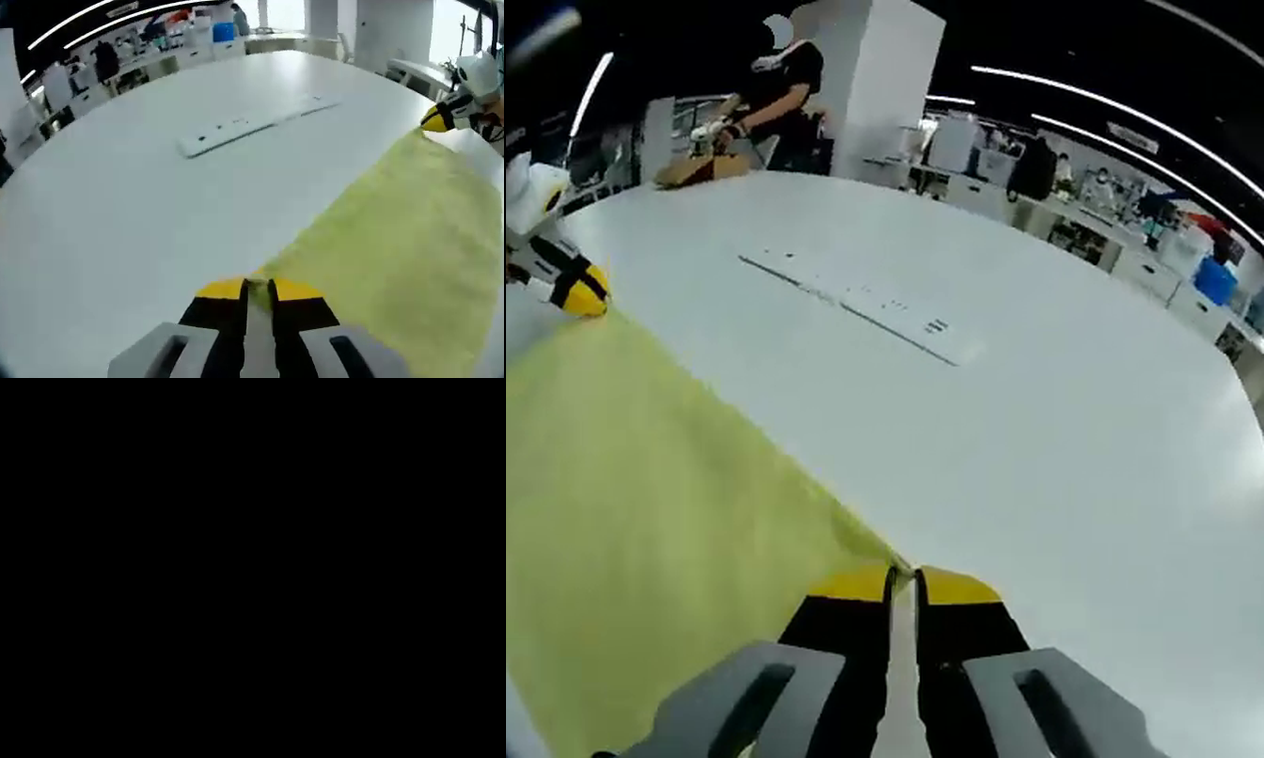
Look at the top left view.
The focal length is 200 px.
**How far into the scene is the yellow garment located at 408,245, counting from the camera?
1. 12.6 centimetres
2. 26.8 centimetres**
1

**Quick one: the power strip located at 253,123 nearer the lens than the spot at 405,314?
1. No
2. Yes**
1

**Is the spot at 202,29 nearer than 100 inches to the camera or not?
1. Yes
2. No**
1

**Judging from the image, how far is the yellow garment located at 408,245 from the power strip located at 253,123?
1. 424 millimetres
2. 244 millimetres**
2

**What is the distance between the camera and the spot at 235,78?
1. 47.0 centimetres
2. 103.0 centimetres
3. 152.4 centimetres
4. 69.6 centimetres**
1

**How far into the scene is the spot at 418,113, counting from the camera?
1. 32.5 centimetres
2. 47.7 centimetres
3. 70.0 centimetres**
1

